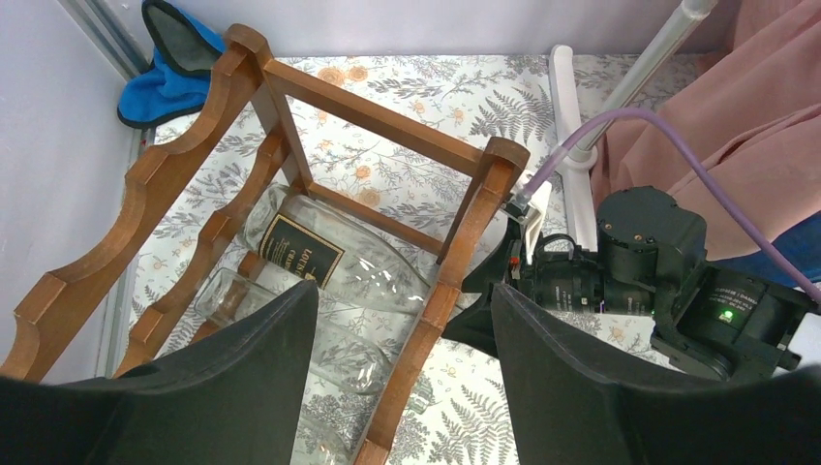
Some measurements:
Quick check: is the wine rack located at [255, 79] left or right of the hand in the frame?
Options: left | right

left

Answer left or right: which side of the black label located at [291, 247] is the hand on in the photo?
Options: left | right

right

fingertips short of the wine rack located at [255, 79] after moving the gripper 50 cm forward?
Options: Yes | No

No

Which direction in the image, down or up, should the black label be moved toward the wine rack located at [255, 79]?
Options: down | up

up

